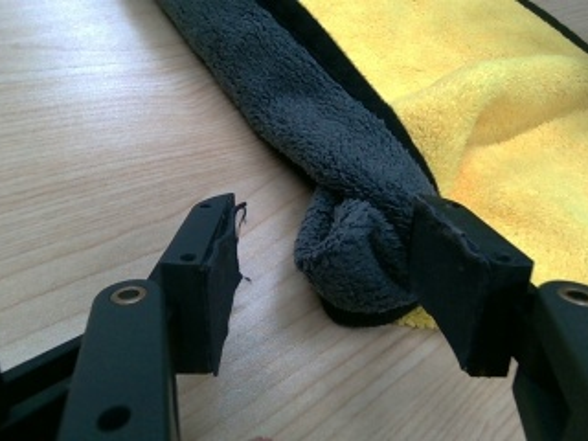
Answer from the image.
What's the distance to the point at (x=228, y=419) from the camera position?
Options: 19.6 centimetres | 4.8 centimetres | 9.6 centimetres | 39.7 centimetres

9.6 centimetres

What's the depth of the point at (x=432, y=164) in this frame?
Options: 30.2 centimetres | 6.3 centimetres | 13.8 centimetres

13.8 centimetres

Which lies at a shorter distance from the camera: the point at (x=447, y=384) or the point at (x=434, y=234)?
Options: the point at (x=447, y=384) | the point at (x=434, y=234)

the point at (x=434, y=234)

